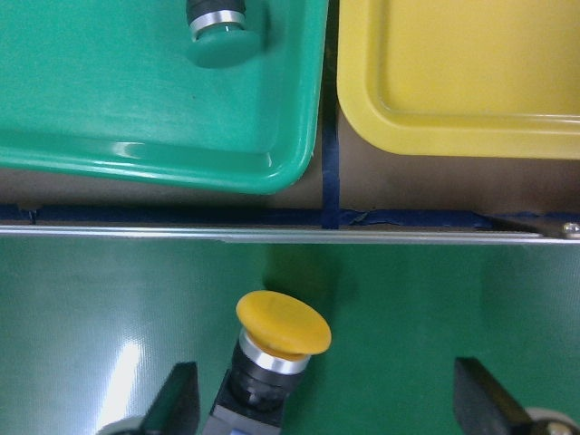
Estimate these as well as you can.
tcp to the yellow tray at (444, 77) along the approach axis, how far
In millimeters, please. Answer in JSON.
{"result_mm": 87}
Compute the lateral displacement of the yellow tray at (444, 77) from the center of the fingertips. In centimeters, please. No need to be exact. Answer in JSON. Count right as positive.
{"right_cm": 7}
